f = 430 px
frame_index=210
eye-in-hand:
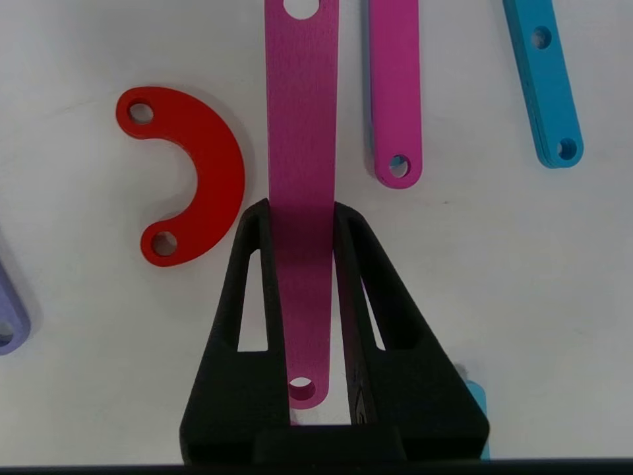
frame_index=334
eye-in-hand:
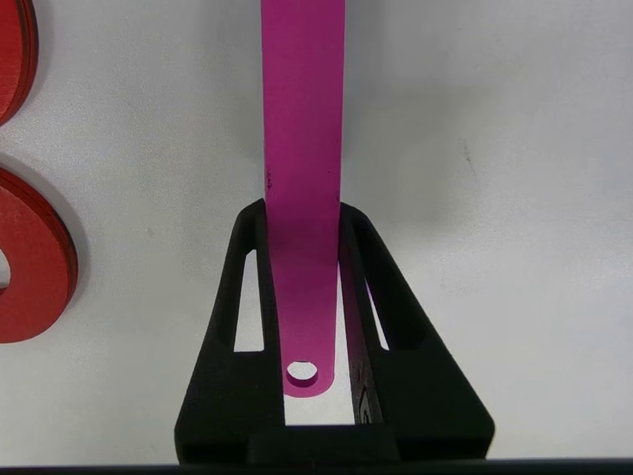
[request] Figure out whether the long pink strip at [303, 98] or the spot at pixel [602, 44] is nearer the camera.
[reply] the long pink strip at [303, 98]
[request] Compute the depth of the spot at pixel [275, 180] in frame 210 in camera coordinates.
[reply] 11.8 centimetres
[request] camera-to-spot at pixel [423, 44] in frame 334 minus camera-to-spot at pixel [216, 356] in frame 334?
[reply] 4.1 centimetres
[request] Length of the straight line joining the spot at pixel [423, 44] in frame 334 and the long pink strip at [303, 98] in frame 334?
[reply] 4.2 centimetres
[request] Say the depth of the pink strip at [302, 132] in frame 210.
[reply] 11.4 centimetres
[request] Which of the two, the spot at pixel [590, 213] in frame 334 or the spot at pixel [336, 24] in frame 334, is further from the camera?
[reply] the spot at pixel [590, 213] in frame 334
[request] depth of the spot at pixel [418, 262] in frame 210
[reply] 19.4 centimetres
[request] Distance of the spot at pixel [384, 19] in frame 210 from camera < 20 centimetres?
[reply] yes
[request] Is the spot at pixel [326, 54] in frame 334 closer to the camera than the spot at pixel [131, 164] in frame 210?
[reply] yes
